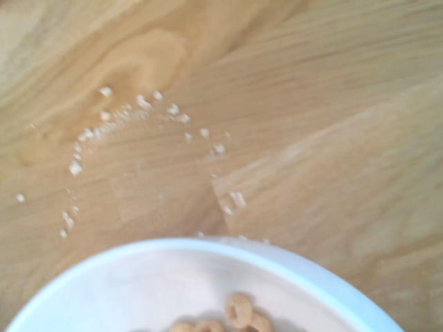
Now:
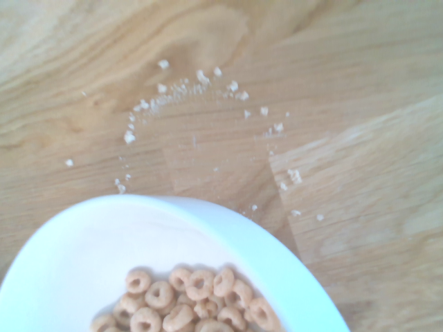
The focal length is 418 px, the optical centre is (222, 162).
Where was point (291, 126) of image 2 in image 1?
[232, 146]
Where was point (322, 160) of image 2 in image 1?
[264, 181]
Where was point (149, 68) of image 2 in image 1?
[93, 96]
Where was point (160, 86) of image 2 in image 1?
[103, 113]
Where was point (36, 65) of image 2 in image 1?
out of view
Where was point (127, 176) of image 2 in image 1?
[75, 209]
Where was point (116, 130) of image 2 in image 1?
[63, 161]
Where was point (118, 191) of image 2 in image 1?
[67, 226]
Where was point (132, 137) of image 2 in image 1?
[79, 168]
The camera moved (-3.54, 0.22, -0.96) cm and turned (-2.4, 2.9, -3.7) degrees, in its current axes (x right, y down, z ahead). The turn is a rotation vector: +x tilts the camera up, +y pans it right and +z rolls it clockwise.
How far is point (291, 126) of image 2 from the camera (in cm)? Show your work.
In image 1: (232, 146)
Lens distortion: small
Without the rotation = (232, 146) rotated by (2.4, -2.9, 3.7) degrees = (212, 128)
Shift in x = 212 - 291 = -79 px
Pixels from centre = 212 - 222 = -10 px
Depth = (focal length * move right - pixels from centre * move ahead) / shift = (418 * (-3.54) - (-10) * (-0.96)) / (-79) = (-1479.72 - 9.6) / (-79) = -1489.32 / (-79) = 18.9 cm
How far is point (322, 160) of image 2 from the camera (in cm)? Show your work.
In image 1: (264, 181)
Lens distortion: small
Without the rotation = (264, 181) rotated by (2.4, -2.9, 3.7) degrees = (242, 165)
Shift in x = 242 - 322 = -80 px
Pixels from centre = 242 - 222 = 20 px
Depth = (focal length * move right - pixels from centre * move ahead) / shift = (418 * (-3.54) - 20 * (-0.96)) / (-80) = (-1479.72 - (-19.2)) / (-80) = -1460.52 / (-80) = 18.3 cm
